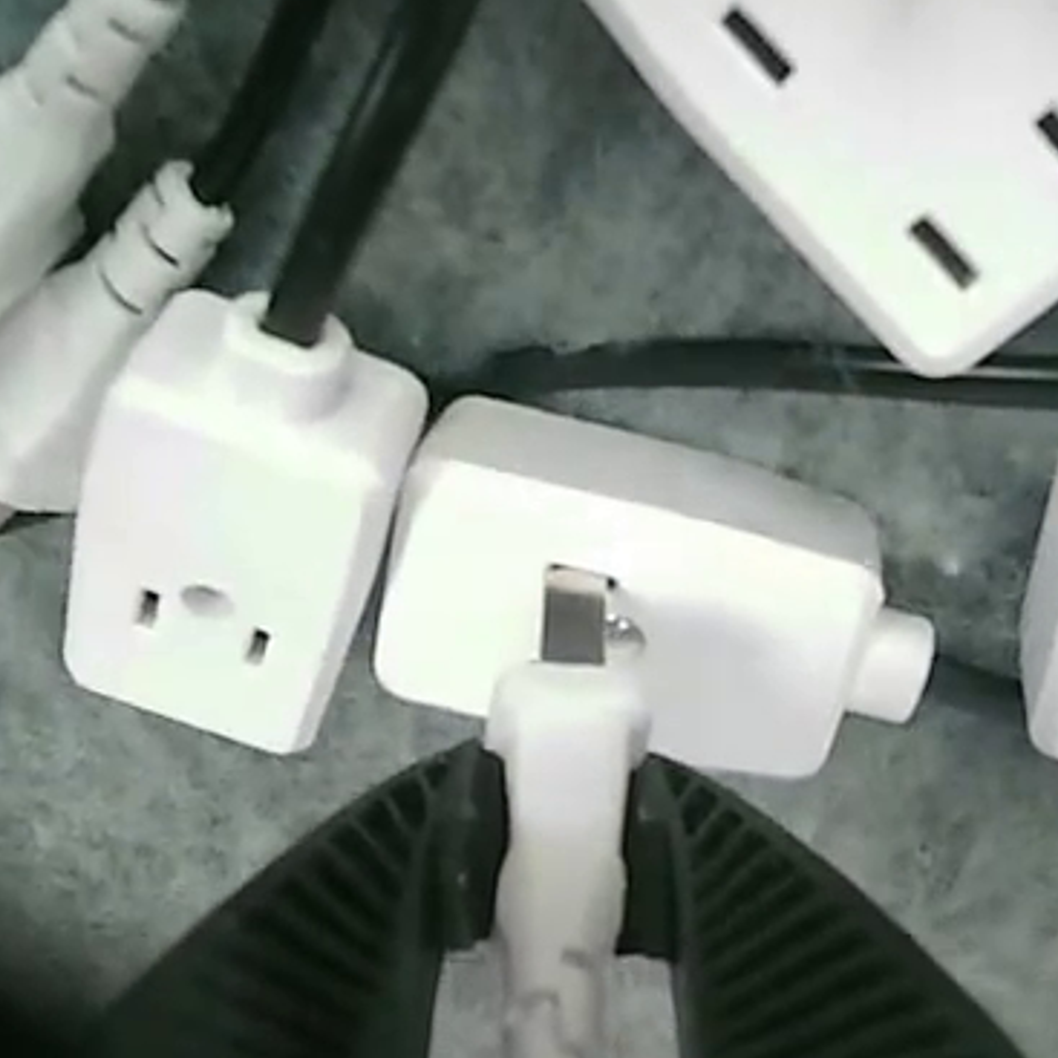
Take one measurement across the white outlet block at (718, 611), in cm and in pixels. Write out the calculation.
Real span ≈ 6.1 cm
Edge pixels: (394, 537), (931, 660)
Apparent span = √((931 - 394)² + (660 - 537)²) = 551 px
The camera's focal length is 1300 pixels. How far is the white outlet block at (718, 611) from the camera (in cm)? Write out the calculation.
Depth = focal length × real span / apparent span = 1300 × 6.1 / 551 = 14.4 cm
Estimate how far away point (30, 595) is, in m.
0.18
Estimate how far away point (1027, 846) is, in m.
0.17
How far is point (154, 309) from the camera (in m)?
0.14
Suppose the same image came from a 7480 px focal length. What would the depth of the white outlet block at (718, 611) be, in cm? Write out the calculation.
Depth = focal length × real span / apparent span = 7480 × 6.1 / 551 = 82.8 cm
